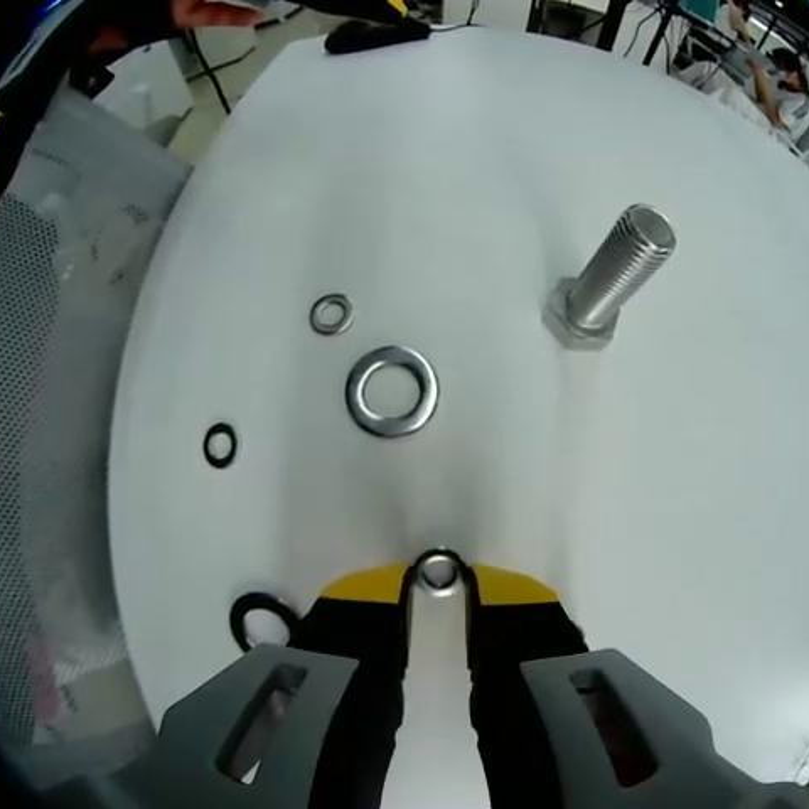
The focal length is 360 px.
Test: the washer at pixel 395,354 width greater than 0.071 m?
No.

